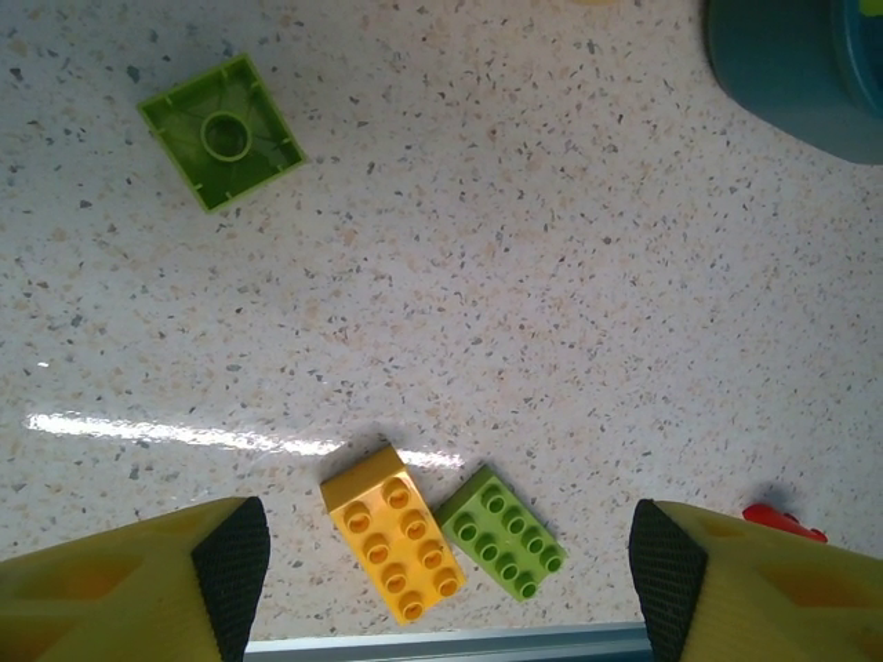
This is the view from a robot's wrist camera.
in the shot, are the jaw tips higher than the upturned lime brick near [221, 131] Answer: No.
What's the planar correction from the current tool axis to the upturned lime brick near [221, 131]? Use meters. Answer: 0.063 m left, 0.055 m up.
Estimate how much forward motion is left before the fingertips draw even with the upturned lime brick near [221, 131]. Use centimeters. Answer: 8.6 cm.
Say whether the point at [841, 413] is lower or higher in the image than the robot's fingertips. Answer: Higher.
